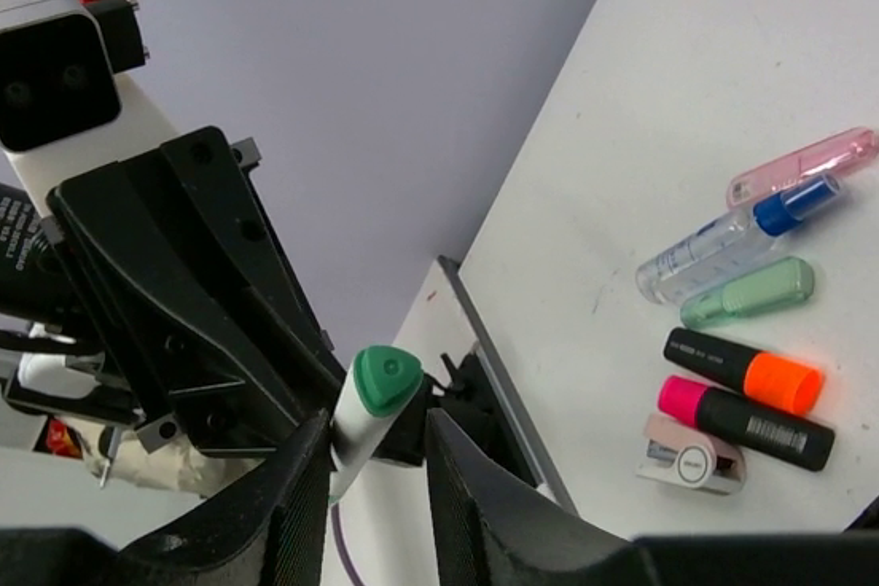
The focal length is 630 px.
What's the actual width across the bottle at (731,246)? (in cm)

Roughly 3.6 centimetres

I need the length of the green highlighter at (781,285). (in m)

Roughly 0.083 metres

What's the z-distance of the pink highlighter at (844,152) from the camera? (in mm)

Roughly 333 millimetres

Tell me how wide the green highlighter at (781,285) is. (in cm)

Roughly 2.4 centimetres

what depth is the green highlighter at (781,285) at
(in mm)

Roughly 346 millimetres

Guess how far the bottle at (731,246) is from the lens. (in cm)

Roughly 37.1 centimetres

